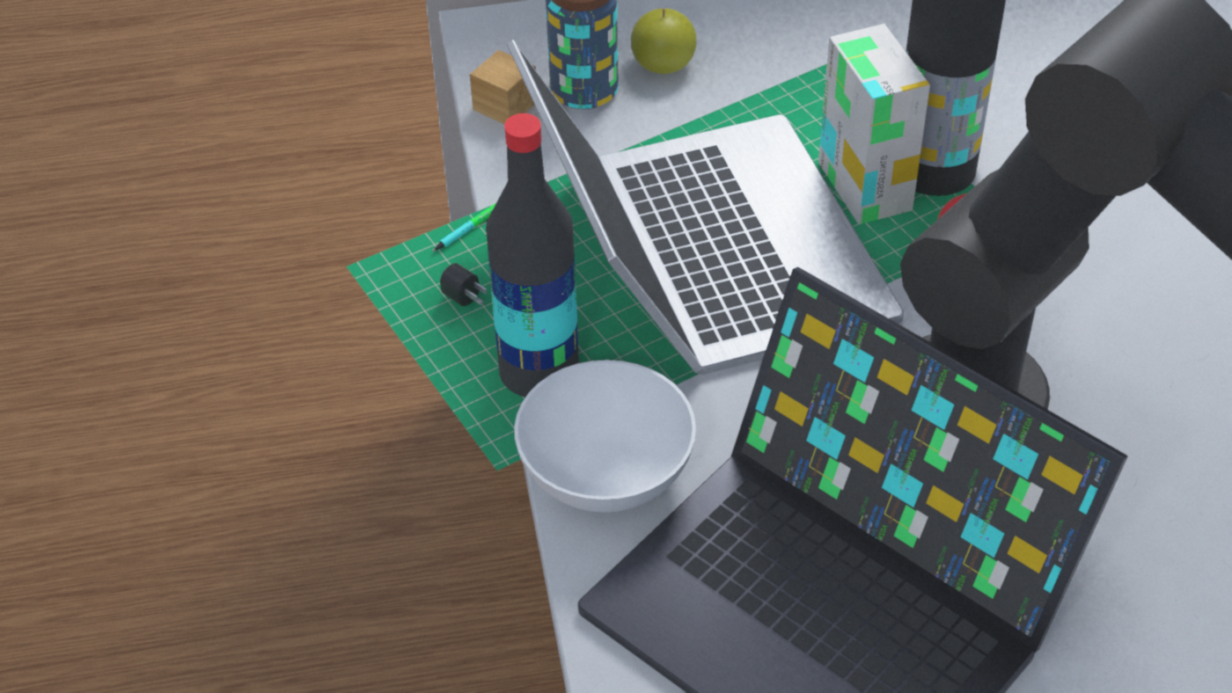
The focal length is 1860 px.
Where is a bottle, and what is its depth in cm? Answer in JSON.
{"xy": [531, 266], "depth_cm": 160.6}
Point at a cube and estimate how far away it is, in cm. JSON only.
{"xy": [499, 88], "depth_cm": 196.2}
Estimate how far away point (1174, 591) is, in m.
1.578
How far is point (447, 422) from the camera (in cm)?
265.1
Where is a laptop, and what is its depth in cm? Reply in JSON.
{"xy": [864, 523], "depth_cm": 159.8}
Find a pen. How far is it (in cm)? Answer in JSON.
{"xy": [464, 229], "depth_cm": 187.8}
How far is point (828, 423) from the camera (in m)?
1.593
